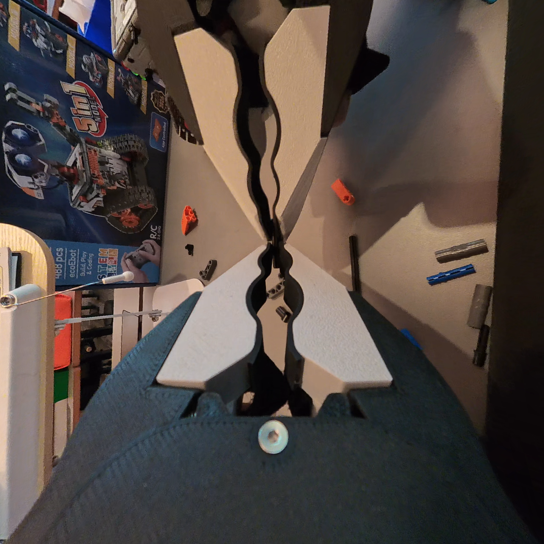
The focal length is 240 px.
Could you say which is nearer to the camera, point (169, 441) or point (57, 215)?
point (169, 441)

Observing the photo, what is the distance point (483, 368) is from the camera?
0.134 m

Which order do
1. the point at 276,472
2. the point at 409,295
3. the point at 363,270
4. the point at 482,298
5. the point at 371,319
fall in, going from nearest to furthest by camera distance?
the point at 276,472 → the point at 371,319 → the point at 482,298 → the point at 409,295 → the point at 363,270

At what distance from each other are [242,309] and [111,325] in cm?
222.3

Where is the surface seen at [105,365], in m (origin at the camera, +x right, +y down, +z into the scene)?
(-1.580, 0.903, 2.326)

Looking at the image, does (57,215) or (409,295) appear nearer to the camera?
(409,295)

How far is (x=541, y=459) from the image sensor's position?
0.348 ft

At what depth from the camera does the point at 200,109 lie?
0.112 m

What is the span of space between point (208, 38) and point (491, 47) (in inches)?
6.29

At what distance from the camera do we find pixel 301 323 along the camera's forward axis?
80 millimetres

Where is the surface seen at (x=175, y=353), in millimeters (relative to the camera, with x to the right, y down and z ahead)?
(-28, 24, 71)

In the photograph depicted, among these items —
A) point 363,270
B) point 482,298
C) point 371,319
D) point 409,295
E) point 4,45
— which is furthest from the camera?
point 4,45

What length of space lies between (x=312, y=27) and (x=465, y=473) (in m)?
0.136

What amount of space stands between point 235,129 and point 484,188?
0.143m

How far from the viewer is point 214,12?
9.4 centimetres

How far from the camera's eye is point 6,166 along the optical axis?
272 millimetres

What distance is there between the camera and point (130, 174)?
0.361 m

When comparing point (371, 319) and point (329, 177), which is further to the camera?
point (329, 177)

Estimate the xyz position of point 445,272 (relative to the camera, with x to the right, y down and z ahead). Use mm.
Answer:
(106, 1, 144)

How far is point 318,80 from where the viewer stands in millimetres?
94

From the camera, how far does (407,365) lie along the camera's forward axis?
0.219 feet

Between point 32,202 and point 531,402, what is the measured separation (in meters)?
0.467

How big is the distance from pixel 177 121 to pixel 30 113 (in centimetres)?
16.6
